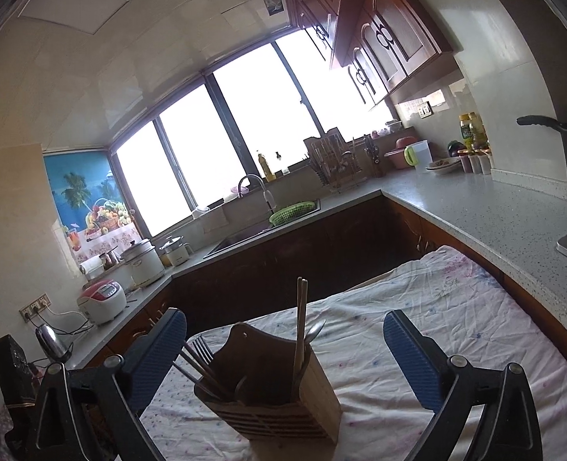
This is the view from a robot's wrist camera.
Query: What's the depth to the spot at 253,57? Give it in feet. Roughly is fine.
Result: 6 feet
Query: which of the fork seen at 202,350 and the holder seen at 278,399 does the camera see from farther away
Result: the fork
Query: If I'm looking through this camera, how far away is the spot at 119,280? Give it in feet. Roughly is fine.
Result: 5 feet
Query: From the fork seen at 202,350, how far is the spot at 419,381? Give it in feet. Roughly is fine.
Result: 1 foot
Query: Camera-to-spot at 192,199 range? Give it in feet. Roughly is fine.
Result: 7 feet
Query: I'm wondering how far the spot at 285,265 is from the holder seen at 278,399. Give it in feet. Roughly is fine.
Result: 4 feet
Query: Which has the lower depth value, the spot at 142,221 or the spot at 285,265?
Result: the spot at 285,265
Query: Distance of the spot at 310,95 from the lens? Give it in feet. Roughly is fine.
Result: 6 feet
